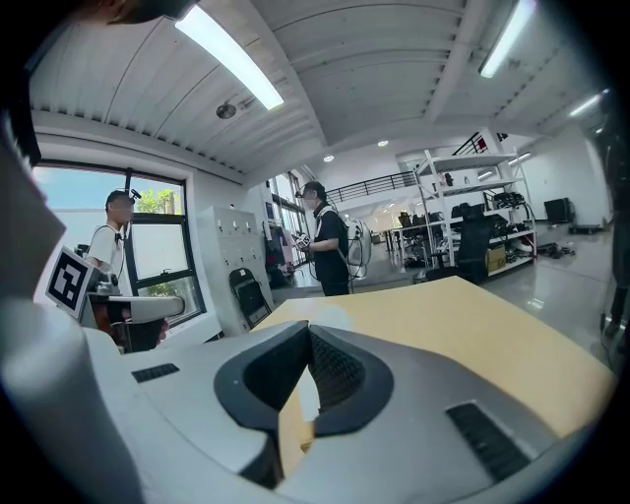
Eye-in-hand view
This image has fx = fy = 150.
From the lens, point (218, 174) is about 217 centimeters away.
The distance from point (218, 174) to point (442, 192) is 344 centimeters.
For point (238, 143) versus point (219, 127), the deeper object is point (238, 143).
